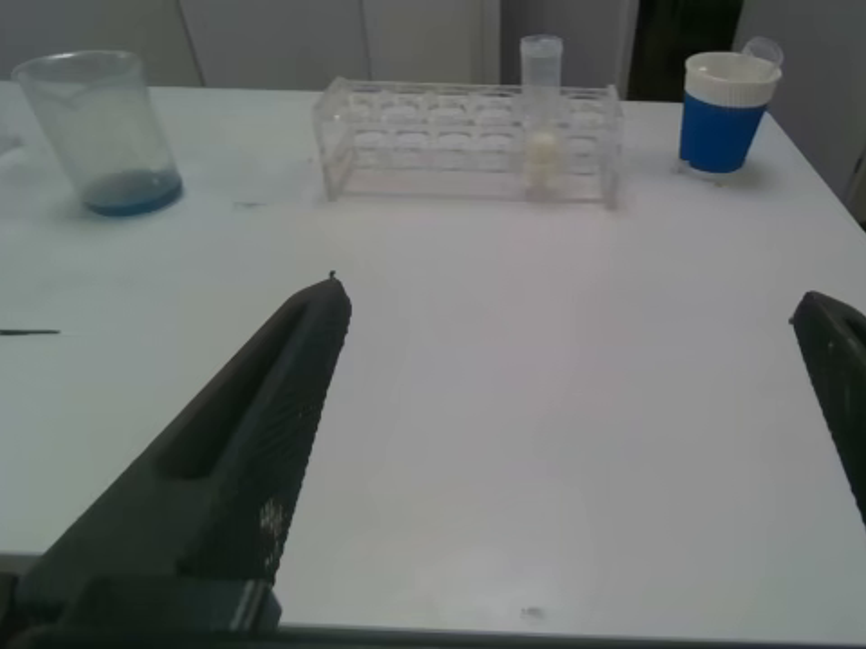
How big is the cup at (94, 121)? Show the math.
True size ≈ 12.2 cm
Endpoints: (71, 52), (126, 214)
Size in pixels = sqrt((126 - 71)^2 + (214 - 52)^2) = 171 px
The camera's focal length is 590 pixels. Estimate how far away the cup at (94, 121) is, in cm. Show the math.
Depth = focal length * true size / size in pixels = 590 * 12.2 / 171 = 42.1 cm
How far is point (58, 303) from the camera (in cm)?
37.5
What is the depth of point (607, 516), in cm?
27.1
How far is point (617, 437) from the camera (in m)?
0.306
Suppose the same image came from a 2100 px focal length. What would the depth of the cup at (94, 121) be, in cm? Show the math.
Depth = focal length * true size / size in pixels = 2100 * 12.2 / 171 = 149.8 cm
